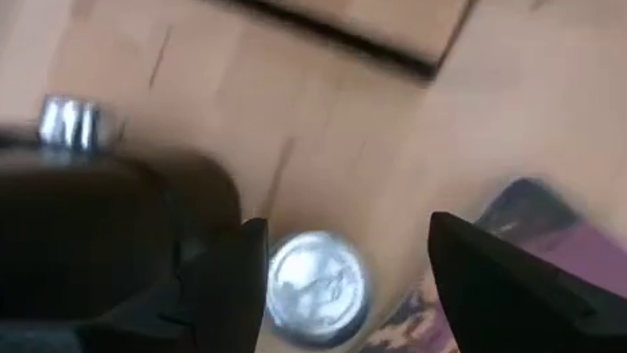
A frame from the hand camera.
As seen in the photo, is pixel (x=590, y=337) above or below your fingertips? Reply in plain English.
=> Pixel (x=590, y=337) appears below the fingertips in the photo.
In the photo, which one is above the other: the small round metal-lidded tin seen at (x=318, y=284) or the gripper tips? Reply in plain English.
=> In the photo, the gripper tips are above the small round metal-lidded tin seen at (x=318, y=284).
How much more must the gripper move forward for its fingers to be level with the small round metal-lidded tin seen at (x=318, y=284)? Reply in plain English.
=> Counting only the direction the gripper points, the small round metal-lidded tin seen at (x=318, y=284) is ahead of the jaw tips by 6.4 cm.
